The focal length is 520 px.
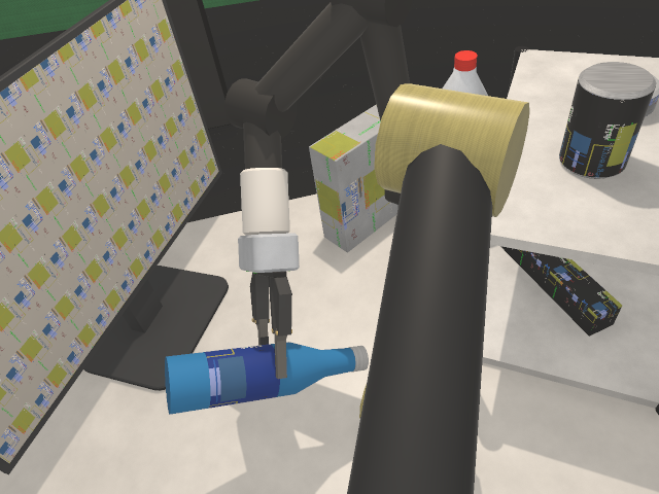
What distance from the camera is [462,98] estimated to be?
1.252 ft

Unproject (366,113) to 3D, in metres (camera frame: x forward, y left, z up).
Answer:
(0.845, -0.060, 0.219)

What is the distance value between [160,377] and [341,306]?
294mm

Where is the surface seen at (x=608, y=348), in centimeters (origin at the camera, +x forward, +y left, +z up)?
(70.6, -38.2, -13.9)

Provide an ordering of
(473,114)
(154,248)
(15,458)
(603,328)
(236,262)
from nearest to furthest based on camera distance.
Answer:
(473,114), (15,458), (603,328), (154,248), (236,262)

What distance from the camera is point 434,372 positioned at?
0.935ft

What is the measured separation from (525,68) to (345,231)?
0.38 metres

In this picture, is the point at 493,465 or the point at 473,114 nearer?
the point at 473,114

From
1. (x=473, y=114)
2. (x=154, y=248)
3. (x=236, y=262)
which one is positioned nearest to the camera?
(x=473, y=114)

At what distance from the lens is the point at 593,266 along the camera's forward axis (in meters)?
0.81

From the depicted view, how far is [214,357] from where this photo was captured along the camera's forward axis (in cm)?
55.1

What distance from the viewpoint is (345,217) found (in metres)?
0.85

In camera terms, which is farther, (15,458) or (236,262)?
(236,262)

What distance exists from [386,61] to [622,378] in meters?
0.51

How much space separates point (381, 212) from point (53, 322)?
54.2cm

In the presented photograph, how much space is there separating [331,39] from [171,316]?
528mm

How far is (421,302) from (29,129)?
0.48m

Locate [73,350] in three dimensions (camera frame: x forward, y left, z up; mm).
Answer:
(665, 330, -134)

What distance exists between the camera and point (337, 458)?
0.66 meters

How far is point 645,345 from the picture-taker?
2.307 feet

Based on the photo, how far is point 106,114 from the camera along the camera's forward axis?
660mm

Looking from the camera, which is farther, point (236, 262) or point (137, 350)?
point (236, 262)

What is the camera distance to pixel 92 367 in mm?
786
